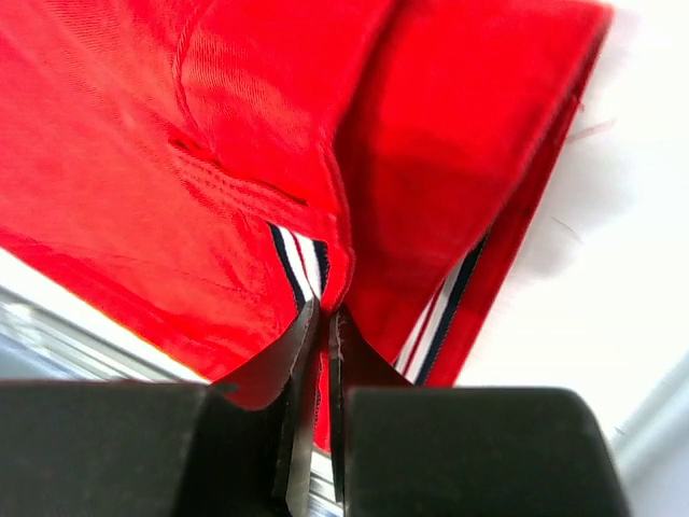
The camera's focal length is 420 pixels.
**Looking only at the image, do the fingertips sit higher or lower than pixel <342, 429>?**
Higher

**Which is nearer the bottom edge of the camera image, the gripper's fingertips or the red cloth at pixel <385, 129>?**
The gripper's fingertips

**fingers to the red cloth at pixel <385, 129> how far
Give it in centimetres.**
Around 6.5 centimetres

